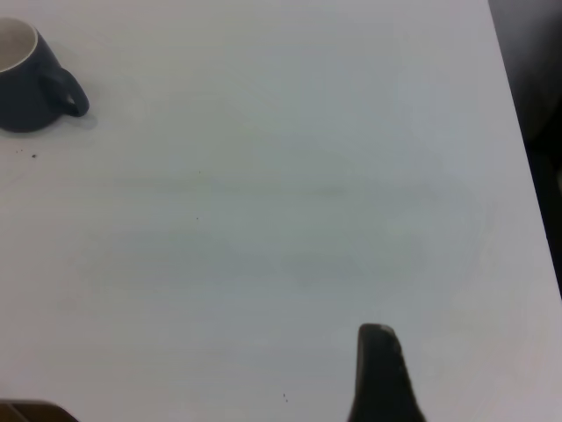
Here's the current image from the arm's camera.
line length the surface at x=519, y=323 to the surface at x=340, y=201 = 0.195 m
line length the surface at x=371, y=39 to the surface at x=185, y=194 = 0.303 m
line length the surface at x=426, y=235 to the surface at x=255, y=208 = 0.168 m
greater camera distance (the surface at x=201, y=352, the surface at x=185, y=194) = The surface at x=185, y=194
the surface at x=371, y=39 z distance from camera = 0.649 m
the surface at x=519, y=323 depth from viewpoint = 0.476 m
